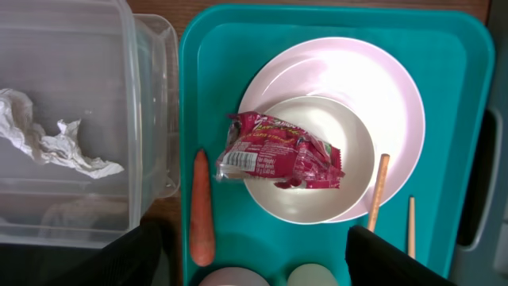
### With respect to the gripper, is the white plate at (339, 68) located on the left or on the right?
Right

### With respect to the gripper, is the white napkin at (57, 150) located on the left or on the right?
Left

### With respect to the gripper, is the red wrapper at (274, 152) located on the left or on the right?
Right

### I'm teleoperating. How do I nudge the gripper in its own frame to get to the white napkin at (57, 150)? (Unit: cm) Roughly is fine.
Left by 21 cm; down by 5 cm; forward by 17 cm

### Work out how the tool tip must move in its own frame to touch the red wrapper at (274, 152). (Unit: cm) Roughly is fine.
Right by 2 cm; down by 3 cm; forward by 13 cm

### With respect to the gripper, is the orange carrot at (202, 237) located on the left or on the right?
Left

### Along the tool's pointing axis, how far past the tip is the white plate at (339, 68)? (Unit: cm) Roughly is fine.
19 cm

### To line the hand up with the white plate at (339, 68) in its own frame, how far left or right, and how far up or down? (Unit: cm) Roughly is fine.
Right by 8 cm; up by 3 cm

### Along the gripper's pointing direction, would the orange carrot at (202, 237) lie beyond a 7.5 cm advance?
Yes

